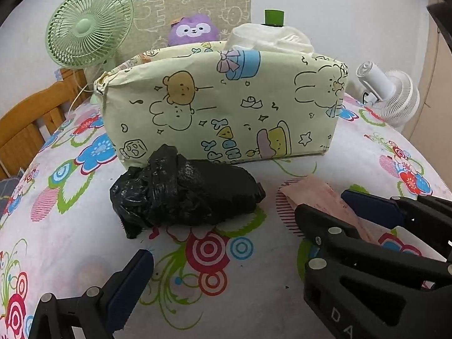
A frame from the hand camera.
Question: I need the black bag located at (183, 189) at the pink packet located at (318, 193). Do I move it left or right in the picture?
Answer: right

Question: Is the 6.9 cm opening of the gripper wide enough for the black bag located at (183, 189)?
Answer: yes

